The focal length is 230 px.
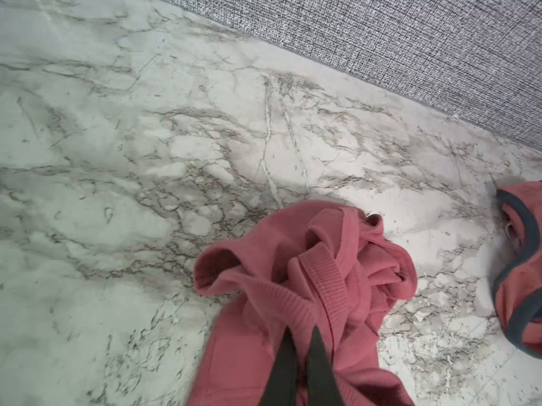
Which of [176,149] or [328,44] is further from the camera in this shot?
[328,44]

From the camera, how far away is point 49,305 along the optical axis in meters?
0.21

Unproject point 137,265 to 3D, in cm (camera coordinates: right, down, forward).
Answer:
(-12.4, 5.6, 23.2)

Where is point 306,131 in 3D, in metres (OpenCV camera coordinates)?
(0.057, -0.103, 0.349)

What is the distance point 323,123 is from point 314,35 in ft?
0.61

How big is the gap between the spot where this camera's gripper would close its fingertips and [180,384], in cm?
16.7

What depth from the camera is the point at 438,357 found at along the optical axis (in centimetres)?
24.7

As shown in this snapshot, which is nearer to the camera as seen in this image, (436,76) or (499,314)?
(499,314)

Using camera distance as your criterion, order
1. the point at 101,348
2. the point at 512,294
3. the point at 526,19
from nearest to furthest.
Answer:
the point at 101,348, the point at 512,294, the point at 526,19

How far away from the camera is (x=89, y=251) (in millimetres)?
231

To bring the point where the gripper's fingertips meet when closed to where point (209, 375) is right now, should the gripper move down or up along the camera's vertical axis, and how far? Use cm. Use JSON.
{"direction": "down", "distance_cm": 8.6}

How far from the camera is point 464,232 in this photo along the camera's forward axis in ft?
1.10

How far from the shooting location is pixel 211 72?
35.4 cm

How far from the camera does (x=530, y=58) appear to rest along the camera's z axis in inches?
15.30

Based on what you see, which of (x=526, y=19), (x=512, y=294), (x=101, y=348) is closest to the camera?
(x=101, y=348)

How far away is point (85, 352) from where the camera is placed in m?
0.20

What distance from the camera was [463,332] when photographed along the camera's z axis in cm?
26.6

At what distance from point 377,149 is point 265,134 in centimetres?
19.1

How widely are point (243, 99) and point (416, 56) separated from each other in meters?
0.36

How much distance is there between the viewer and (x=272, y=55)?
1.316ft

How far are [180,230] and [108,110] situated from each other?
164 millimetres

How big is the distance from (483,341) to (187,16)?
0.63 m

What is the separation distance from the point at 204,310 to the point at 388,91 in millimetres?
482

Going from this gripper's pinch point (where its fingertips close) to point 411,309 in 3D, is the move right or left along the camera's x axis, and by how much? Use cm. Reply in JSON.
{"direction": "right", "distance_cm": 16.8}

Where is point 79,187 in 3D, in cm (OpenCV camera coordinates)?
(-18.6, -1.4, 25.2)

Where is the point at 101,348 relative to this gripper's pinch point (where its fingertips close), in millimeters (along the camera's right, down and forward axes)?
(-149, 59, 111)

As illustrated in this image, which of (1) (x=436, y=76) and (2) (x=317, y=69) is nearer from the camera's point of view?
(2) (x=317, y=69)
